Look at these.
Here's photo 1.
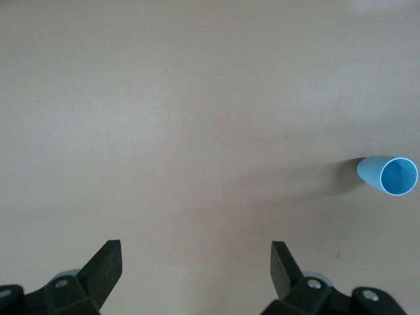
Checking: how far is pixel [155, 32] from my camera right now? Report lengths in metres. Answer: approx. 0.560 metres
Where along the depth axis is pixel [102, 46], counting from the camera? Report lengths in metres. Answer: approx. 0.562 metres
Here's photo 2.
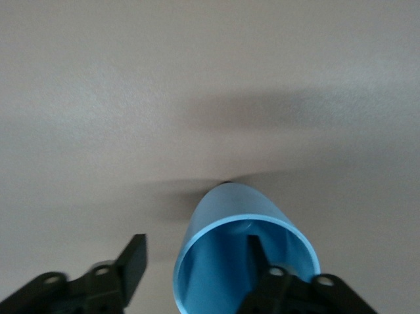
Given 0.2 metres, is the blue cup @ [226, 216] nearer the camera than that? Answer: yes
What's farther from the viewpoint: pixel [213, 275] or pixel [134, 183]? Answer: pixel [134, 183]
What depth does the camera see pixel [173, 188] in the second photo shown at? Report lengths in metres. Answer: approx. 0.226 metres
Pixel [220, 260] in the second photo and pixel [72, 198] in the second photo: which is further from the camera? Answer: pixel [72, 198] in the second photo
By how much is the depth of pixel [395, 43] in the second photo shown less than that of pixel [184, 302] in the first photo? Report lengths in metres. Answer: 0.433 metres
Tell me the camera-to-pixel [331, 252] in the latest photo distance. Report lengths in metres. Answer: approx. 0.241 metres
